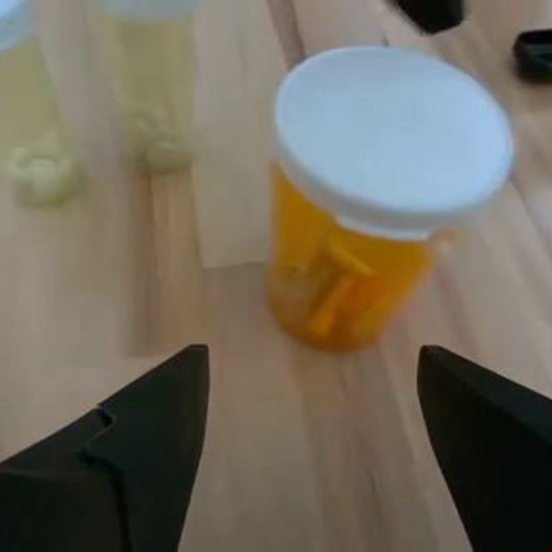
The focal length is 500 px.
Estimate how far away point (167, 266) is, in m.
0.15
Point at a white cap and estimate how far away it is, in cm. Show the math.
Pixel: (393, 131)
Opposite edges: (275, 120), (510, 166)
Size in the image = sqrt((510 - 275)^2 + (166 - 120)^2) = 239 px
Real size: about 4.3 cm
Depth = focal length * real size / size in the image = 500 * 4.3 / 239 = 9.0 cm
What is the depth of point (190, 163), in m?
0.17
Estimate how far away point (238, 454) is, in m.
0.12
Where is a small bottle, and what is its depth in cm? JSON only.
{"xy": [144, 28], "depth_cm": 12.1}
